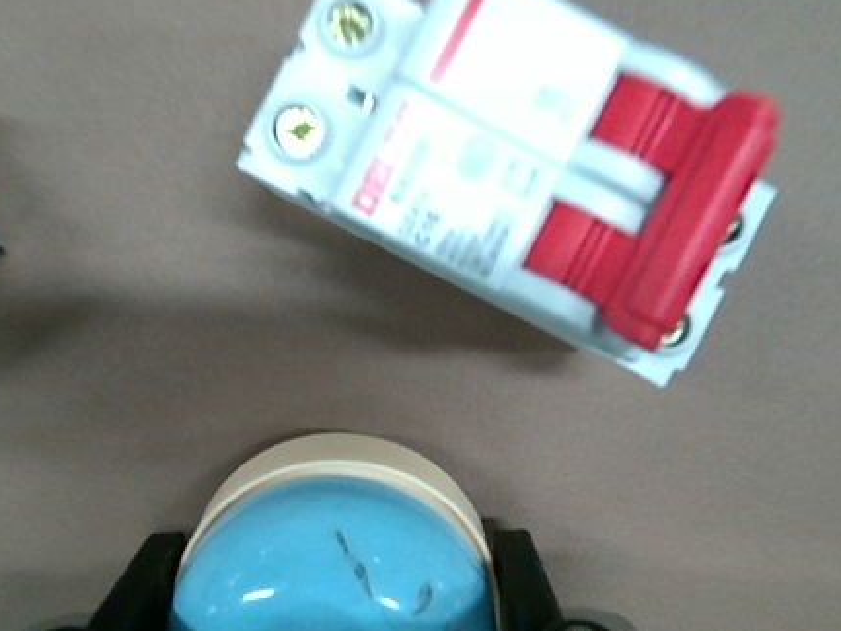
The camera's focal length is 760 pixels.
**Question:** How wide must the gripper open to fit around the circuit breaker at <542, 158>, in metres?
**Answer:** About 0.036 m, judging by the image.

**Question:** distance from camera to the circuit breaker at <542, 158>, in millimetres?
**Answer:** It's 90 mm away.

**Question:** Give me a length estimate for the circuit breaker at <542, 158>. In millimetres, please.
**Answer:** About 74 mm, I think.

